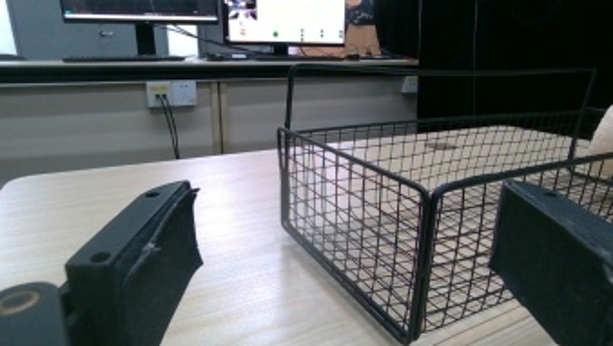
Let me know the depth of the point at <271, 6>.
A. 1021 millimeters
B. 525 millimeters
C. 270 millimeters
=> A. 1021 millimeters
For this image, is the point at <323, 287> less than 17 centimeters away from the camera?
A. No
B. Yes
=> A. No
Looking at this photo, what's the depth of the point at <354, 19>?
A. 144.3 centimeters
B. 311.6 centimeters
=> A. 144.3 centimeters
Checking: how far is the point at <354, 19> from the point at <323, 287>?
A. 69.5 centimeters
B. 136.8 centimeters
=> B. 136.8 centimeters
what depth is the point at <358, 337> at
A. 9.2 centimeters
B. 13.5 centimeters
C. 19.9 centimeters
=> C. 19.9 centimeters
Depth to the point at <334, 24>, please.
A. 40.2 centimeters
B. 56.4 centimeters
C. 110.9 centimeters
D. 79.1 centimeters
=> C. 110.9 centimeters
